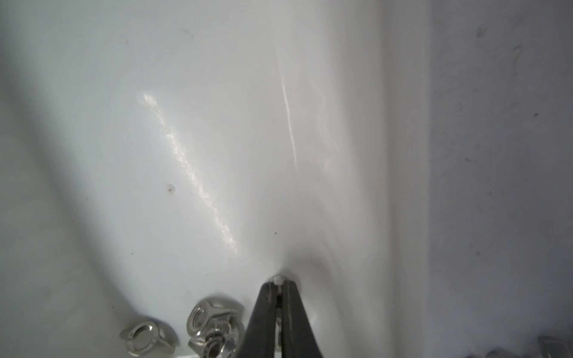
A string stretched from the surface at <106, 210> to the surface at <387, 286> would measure 6.0 in.
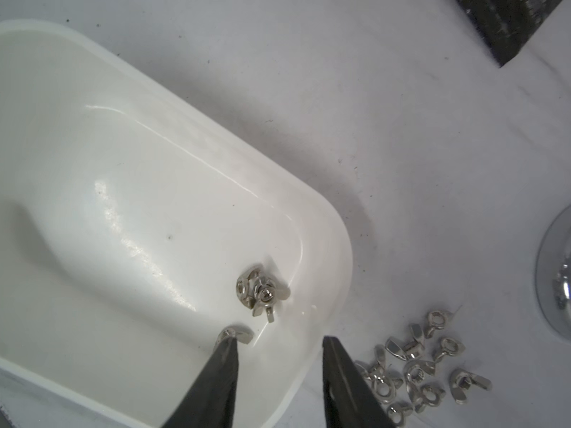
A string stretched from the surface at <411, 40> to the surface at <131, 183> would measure 10.8 in.
